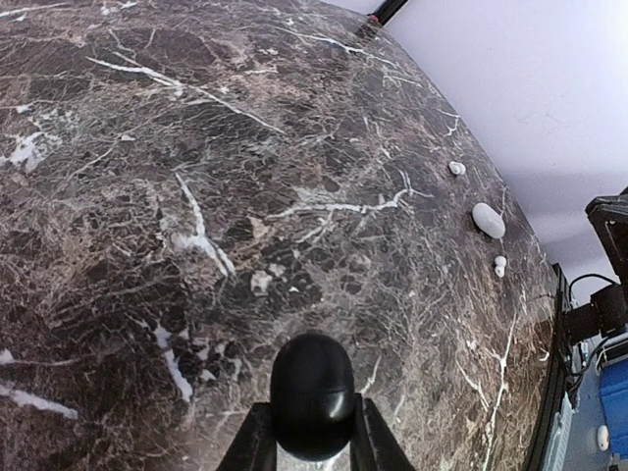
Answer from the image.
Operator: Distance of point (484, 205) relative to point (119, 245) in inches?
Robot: 16.6
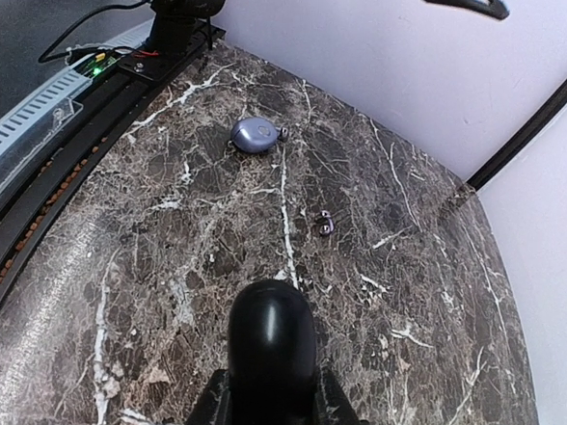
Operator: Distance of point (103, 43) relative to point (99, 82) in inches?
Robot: 4.2
